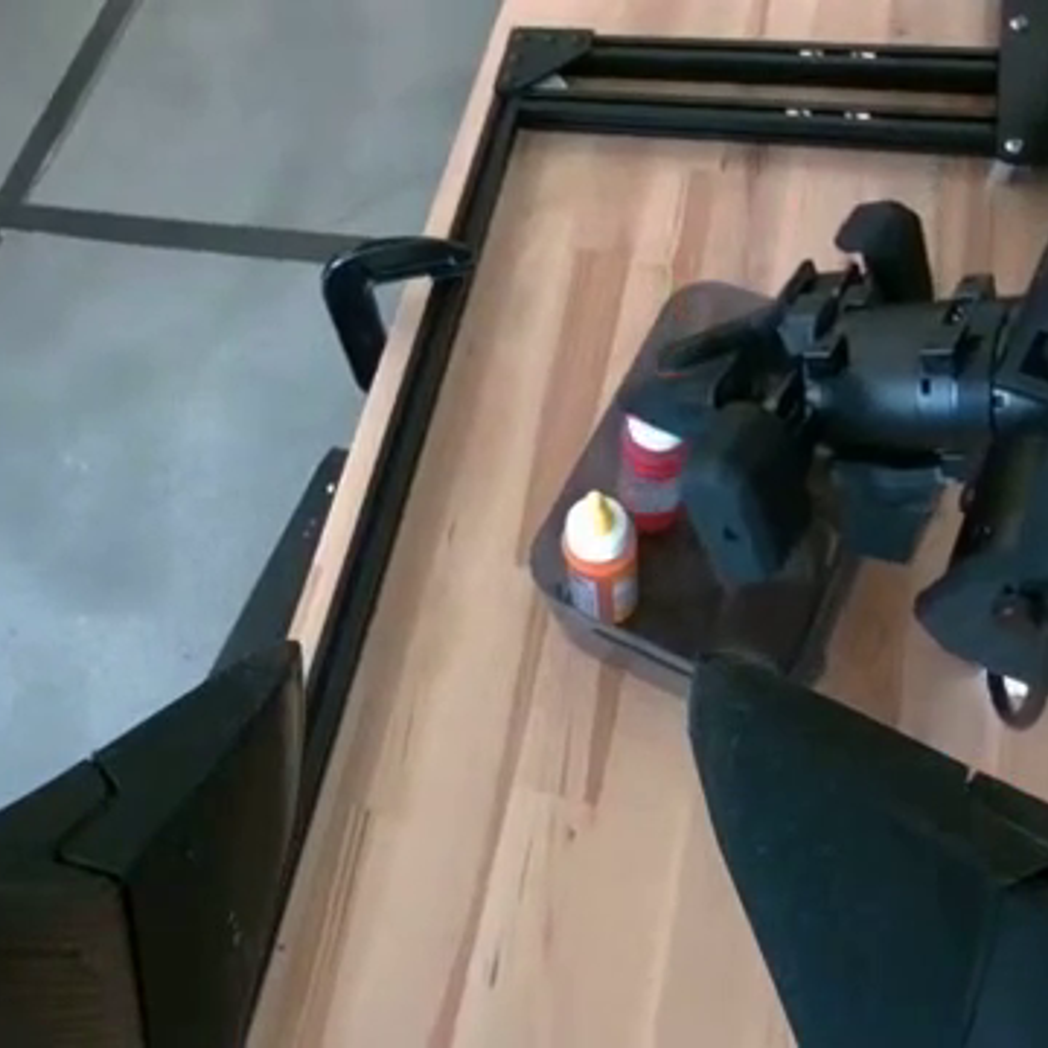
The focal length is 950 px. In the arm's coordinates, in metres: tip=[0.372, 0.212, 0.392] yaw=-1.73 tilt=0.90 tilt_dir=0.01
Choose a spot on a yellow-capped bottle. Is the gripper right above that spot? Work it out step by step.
Yellow-capped bottle: pixel (601, 554)
Going straight down, the gripper lands at: (630, 991)
Offset right in the picture ≈ 0.008 m (measured in the arm's xy plane; from this camera angle, the point appears left of the landing spot)
Offset up in the picture ≈ 0.177 m
Picture right, in the arm's axes = (cos(yaw), sin(yaw)) = (cos(-1.73), sin(-1.73)) = (-0.159, -0.987)
Picture up, in the arm's axes = (-sin(yaw), cos(yaw)) = (0.987, -0.159)
Move = offset right * picture right + offset up * picture up = 0.008 * (-0.159, -0.987) + 0.177 * (0.987, -0.159) = (0.173, -0.036) m
Goal = tip + move = (0.372, 0.212) + (0.173, -0.036) = (0.545, 0.176) m
Length of the move = sqrt(0.173^2 + (-0.036)^2) = 0.177 m
Lined up (within 0.02 m)? 0.177 >= 0.02, so no
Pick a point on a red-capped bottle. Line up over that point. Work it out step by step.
Red-capped bottle: pixel (656, 464)
Going straight down, the gripper lands at: (630, 991)
Offset right in the picture ≈ 0.039 m
Offset up in the picture ≈ 0.225 m
Picture right, in the arm's axes = (cos(yaw), sin(yaw)) = (cos(-1.73), sin(-1.73)) = (-0.159, -0.987)
Picture up, in the arm's axes = (-sin(yaw), cos(yaw)) = (0.987, -0.159)
Move = offset right * picture right + offset up * picture up = 0.039 * (-0.159, -0.987) + 0.225 * (0.987, -0.159) = (0.216, -0.074) m
Goal = tip + move = (0.372, 0.212) + (0.216, -0.074) = (0.588, 0.138) m
Length of the move = sqrt(0.216^2 + (-0.074)^2) = 0.228 m
Lined up to begin with (within 0.02 m)? 0.228 >= 0.02, so no
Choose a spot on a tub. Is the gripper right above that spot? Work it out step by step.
Tub: pixel (662, 630)
Going straight down, the gripper lands at: (630, 991)
Offset right in the picture ≈ 0.034 m
Offset up in the picture ≈ 0.163 m
Picture right, in the arm's axes = (cos(yaw), sin(yaw)) = (cos(-1.73), sin(-1.73)) = (-0.159, -0.987)
Picture up, in the arm's axes = (-sin(yaw), cos(yaw)) = (0.987, -0.159)
Move = offset right * picture right + offset up * picture up = 0.034 * (-0.159, -0.987) + 0.163 * (0.987, -0.159) = (0.155, -0.059) m
Goal = tip + move = (0.372, 0.212) + (0.155, -0.059) = (0.527, 0.153) m
Length of the move = sqrt(0.155^2 + (-0.059)^2) = 0.166 m
Lined up (within 0.02 m)? 0.166 >= 0.02, so no
